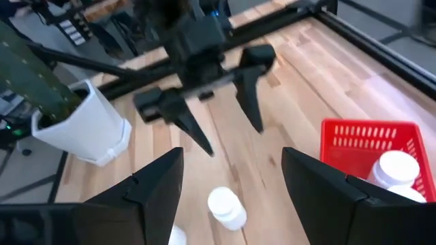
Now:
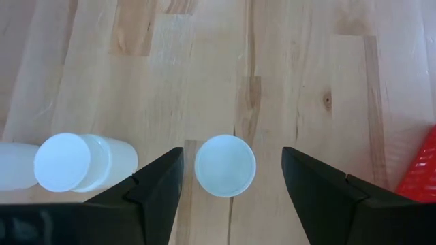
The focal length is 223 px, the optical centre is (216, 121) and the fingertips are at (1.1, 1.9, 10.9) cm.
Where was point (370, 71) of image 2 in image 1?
[286, 138]
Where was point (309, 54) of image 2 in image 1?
[253, 143]
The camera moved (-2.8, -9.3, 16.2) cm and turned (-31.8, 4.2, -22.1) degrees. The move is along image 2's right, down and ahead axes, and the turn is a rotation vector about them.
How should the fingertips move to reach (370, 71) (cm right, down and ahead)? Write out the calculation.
Same point in image 1: (286, 138)
Lens distortion: small
With the camera's turn undone = (286, 138) rotated by (31.8, -4.2, 22.1) degrees = (286, 35)
Disparity in x = 286 - 370 = -84 px
Pixels from centre = 286 - 216 = 70 px
Depth = (focal length × move right - pixels from centre × move ahead) / disparity = (223 × (-2.8) - 70 × 16.2) / (-84) = (-624.4 - 1134) / (-84) = -1758.4 / (-84) = 20.9 cm
Right of the camera = (x - centre x) × depth / focal length = (370 - 216) × 20.9 / 223 = 14.4 cm
Down from the camera = (y - centre y) × depth / focal length = (71 - 121) × 20.9 / 223 = -4.7 cm
Offset = (right, down, depth) - fingertips = (14.4, -4.7, 20.9) - (1.1, 1.9, 10.9) = (13.3, -6.6, 10.0) cm
Would closing now pinch that exact spot? no
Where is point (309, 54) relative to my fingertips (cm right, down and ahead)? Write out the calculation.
Same point in image 1: (253, 143)
Lens distortion: small
With the camera's turn undone = (253, 143) rotated by (31.8, -4.2, 22.1) degrees = (252, 26)
Disparity in x = 252 - 309 = -57 px
Pixels from centre = 252 - 216 = 36 px
Depth = (focal length × move right - pixels from centre × move ahead) / disparity = (223 × (-2.8) - 36 × 16.2) / (-57) = (-624.4 - 583.2) / (-57) = -1207.6 / (-57) = 21.2 cm
Right of the camera = (x - centre x) × depth / focal length = (309 - 216) × 21.2 / 223 = 8.8 cm
Down from the camera = (y - centre y) × depth / focal length = (54 - 121) × 21.2 / 223 = -6.4 cm
Offset = (right, down, depth) - fingertips = (8.8, -6.4, 21.2) - (1.1, 1.9, 10.9) = (7.7, -8.3, 10.3) cm
Would closing now pinch that exact spot? no
